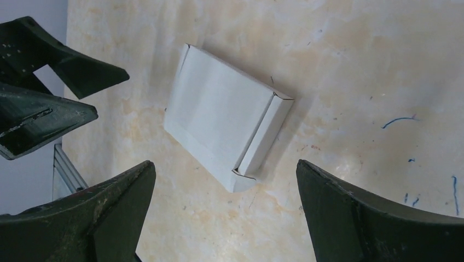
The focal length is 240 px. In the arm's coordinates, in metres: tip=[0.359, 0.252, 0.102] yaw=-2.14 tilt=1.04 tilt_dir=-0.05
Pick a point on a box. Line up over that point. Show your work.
Box: pixel (226, 112)
Where the gripper would land: (287, 153)
Gap right in the picture: about -0.045 m
Gap up in the picture: about 0.037 m
Picture right, in the arm's axes = (cos(yaw), sin(yaw)) = (cos(-2.14), sin(-2.14)) = (-0.539, -0.842)
Picture up, in the arm's axes = (-sin(yaw), cos(yaw)) = (0.842, -0.539)
Move = gap right * picture right + gap up * picture up = -0.045 * (-0.539, -0.842) + 0.037 * (0.842, -0.539) = (0.055, 0.018) m
Goal = tip + move = (0.359, 0.252) + (0.055, 0.018) = (0.414, 0.270) m
Distance to move = sqrt(0.055^2 + 0.018^2) = 0.058 m
Lined up before the move (within 0.02 m)? 0.058 >= 0.02, so no
